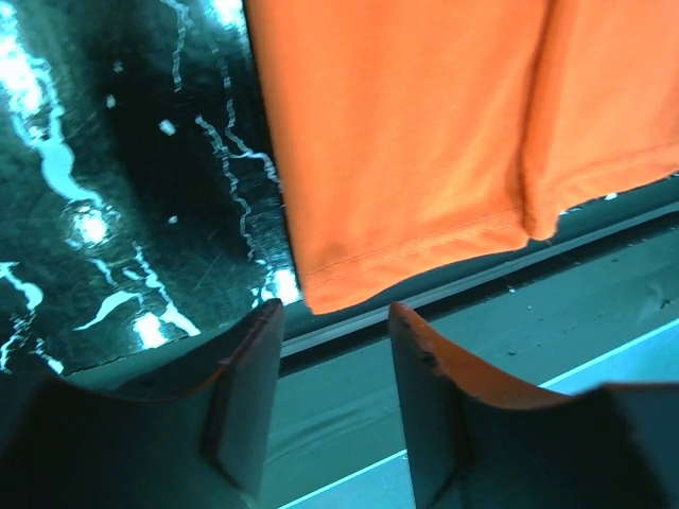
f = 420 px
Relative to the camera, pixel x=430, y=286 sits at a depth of 216 millimeters.
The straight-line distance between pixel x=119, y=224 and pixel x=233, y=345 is 61 millimeters.
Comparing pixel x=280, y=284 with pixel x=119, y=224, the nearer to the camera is pixel x=119, y=224.
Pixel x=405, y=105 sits 141 millimeters from the camera.
